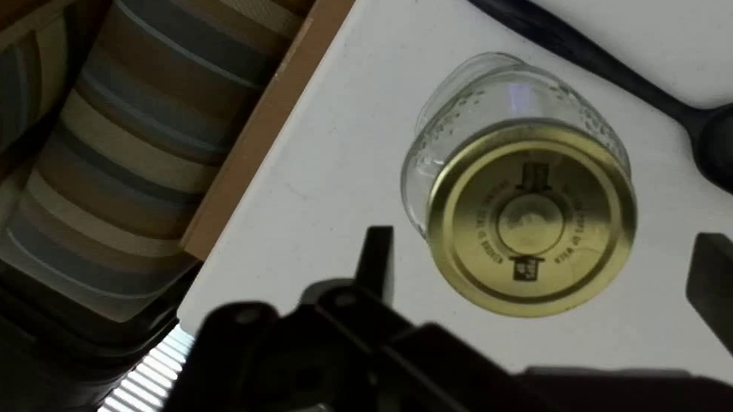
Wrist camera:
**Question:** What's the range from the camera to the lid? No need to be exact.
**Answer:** 16 centimetres

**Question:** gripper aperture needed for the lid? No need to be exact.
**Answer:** 6 centimetres

